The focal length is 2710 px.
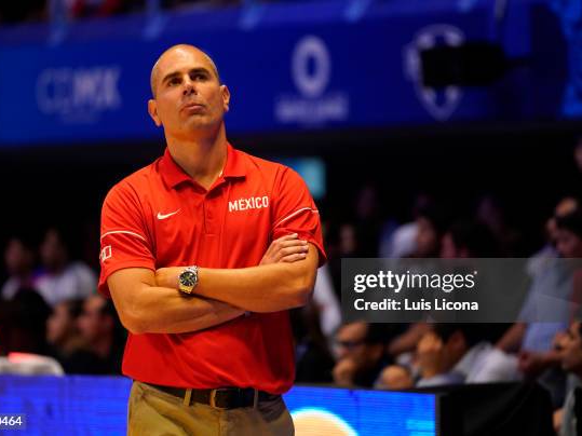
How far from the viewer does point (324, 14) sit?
79.8 feet

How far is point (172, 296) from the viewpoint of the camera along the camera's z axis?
844cm

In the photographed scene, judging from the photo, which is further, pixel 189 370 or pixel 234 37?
pixel 234 37

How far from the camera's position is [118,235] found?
8725 mm

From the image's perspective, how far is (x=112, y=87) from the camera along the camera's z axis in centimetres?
2687

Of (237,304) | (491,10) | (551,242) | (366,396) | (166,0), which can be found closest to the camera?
(237,304)

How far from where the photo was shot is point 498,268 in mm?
11331

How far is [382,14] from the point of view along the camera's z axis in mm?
23393

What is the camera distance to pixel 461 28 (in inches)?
869

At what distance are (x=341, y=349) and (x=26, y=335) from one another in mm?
1779

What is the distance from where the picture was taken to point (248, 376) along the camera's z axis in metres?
8.50

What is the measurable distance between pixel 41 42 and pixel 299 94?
452 centimetres

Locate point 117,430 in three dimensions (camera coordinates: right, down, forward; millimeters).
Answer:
(-723, 882, 11263)

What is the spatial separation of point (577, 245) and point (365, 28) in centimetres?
968

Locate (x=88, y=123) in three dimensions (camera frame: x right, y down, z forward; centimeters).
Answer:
(-205, -95, 2731)

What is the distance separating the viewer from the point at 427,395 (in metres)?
10.5

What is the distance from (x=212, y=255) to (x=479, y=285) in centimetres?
259

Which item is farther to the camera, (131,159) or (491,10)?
(131,159)

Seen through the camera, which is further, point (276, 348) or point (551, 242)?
point (551, 242)

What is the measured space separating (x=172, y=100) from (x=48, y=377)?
306cm

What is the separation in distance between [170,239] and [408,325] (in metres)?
5.77

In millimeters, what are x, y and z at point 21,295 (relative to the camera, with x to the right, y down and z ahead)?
(-1636, 468, 16416)

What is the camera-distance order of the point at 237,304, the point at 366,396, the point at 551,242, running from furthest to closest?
the point at 551,242 > the point at 366,396 > the point at 237,304
